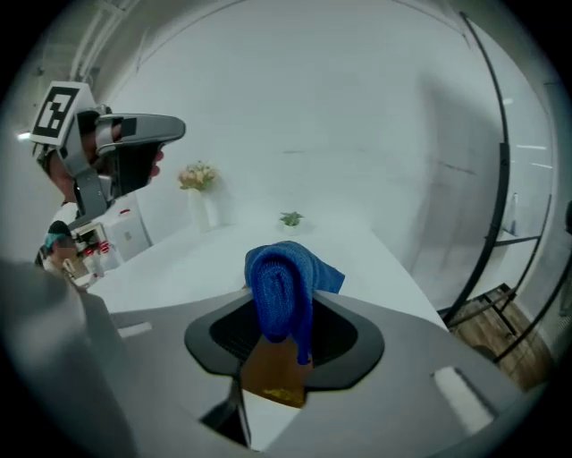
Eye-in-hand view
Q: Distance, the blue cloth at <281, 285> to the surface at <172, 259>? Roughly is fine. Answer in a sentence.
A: I get 47 cm.
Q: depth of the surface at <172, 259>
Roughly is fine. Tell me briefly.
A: Around 36 cm.
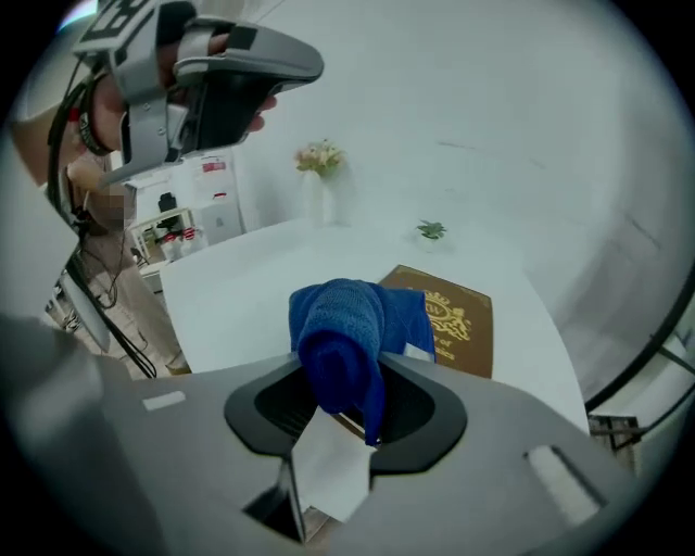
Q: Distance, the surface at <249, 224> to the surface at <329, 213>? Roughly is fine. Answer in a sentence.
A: I get 73 cm.
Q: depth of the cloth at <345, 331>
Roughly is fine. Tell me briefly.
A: Around 8 cm.
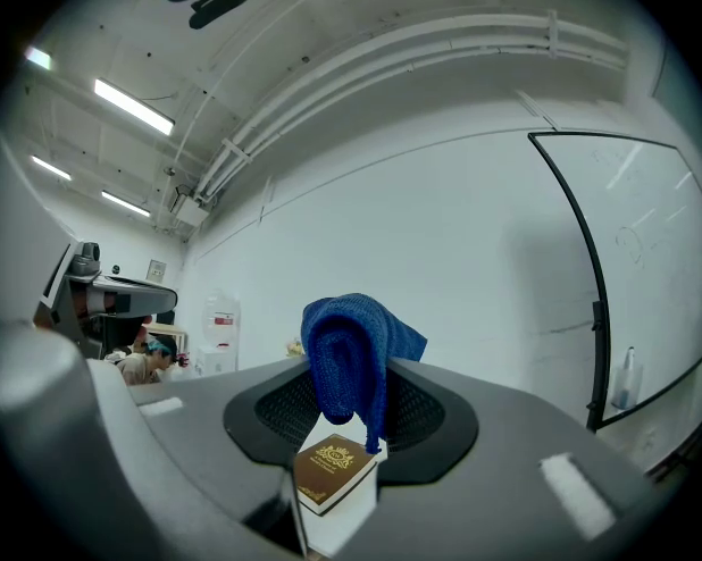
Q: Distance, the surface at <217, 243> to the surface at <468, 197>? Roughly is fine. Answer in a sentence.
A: I get 290 cm.
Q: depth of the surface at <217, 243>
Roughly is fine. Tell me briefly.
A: Around 210 cm.
